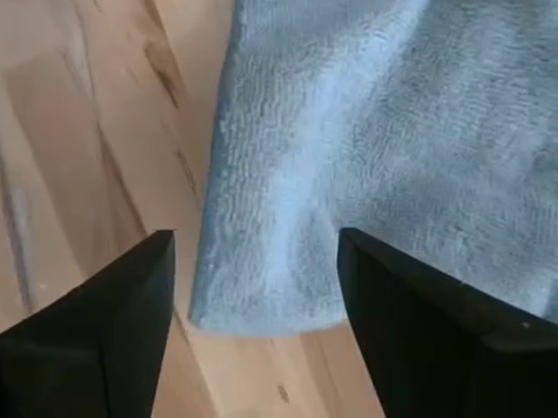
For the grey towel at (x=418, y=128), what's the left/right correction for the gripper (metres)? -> From here, 0.072 m right.
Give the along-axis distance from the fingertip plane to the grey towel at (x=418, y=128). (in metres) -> That'd be 0.084 m.
